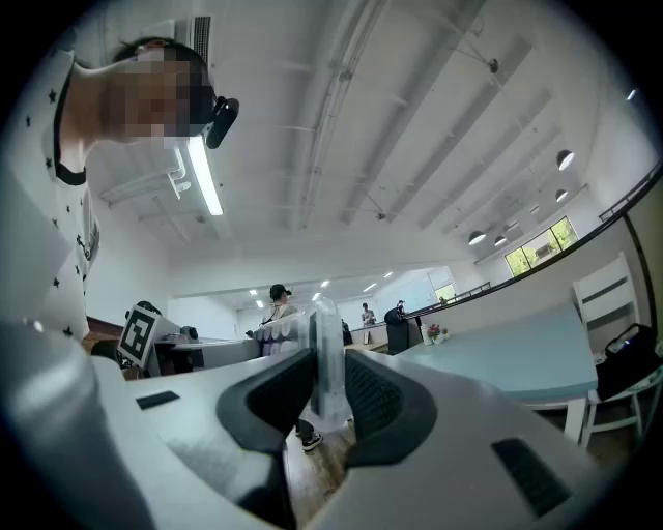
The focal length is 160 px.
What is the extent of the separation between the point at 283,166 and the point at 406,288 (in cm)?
551.5

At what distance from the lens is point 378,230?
433.3cm

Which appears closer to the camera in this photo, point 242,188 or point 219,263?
point 242,188

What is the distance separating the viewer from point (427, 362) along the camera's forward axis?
730mm

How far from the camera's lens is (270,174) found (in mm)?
2180

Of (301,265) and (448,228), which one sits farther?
(448,228)

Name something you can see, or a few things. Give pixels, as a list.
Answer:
- calculator [325, 372]
- blue table [518, 362]

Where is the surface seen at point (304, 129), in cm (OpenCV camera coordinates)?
(-34.6, -177.9, 157.7)

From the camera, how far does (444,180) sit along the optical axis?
332.6 cm

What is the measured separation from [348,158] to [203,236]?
3.30m

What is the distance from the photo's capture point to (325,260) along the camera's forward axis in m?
3.38

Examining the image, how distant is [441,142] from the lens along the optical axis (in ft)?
7.78

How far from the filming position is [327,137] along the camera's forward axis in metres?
1.77

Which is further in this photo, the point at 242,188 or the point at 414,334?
the point at 242,188

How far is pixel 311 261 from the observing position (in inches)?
128.54

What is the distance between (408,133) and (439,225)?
395.2 centimetres

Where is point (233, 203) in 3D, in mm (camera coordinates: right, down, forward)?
(-1771, -1194, 2429)

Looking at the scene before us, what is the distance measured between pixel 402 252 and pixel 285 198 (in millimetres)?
3440
